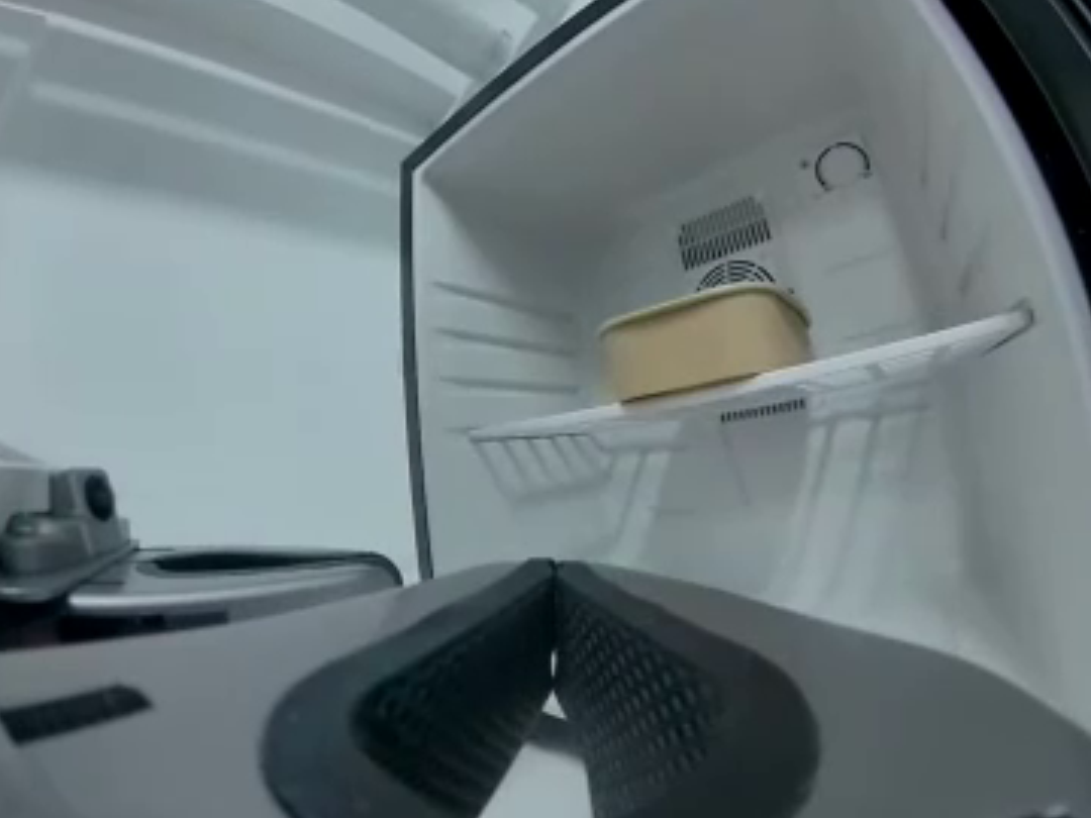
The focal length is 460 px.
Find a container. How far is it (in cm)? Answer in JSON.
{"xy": [707, 343], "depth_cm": 23.0}
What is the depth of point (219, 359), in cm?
68.8
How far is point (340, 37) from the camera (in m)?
0.853
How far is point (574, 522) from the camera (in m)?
0.422
